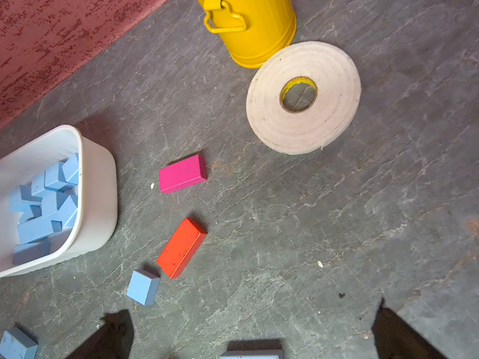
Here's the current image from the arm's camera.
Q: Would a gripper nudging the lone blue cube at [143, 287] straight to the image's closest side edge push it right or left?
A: left
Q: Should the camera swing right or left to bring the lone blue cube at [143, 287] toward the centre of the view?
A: left
